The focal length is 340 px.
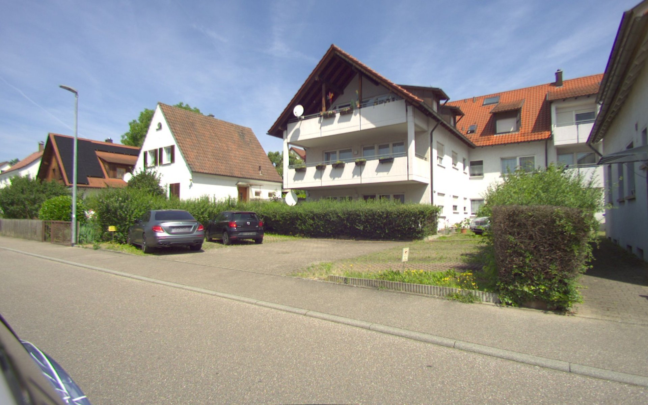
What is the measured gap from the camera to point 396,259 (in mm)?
9371

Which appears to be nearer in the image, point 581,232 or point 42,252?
point 581,232

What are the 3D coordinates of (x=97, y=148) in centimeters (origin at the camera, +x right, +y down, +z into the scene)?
(-2531, -586, 3853)

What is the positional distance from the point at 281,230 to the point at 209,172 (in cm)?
744

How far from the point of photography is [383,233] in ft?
51.1

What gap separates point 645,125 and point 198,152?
2343 centimetres

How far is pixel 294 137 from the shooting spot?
19904 millimetres

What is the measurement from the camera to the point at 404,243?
48.4ft

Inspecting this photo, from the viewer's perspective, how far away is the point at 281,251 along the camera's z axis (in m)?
12.3

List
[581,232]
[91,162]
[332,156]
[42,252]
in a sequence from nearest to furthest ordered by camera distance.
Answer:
1. [581,232]
2. [42,252]
3. [332,156]
4. [91,162]

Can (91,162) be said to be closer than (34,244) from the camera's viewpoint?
No

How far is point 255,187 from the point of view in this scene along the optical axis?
27.2m

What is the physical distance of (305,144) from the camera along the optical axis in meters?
20.7

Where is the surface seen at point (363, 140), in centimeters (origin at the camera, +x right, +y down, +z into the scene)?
(260, -347, 1962)

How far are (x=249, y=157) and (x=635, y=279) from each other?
26.2 meters

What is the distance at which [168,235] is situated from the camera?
10711 millimetres

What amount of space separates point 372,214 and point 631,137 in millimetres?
8967

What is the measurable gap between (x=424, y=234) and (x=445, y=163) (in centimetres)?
696

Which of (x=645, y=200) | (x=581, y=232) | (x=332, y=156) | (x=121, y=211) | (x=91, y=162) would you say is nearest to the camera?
(x=581, y=232)

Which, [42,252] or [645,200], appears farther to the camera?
[42,252]

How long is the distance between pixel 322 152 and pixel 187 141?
10.2 meters

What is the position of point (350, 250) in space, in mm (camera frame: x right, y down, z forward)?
(1170, 1772, 12561)

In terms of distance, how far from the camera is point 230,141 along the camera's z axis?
28489 millimetres
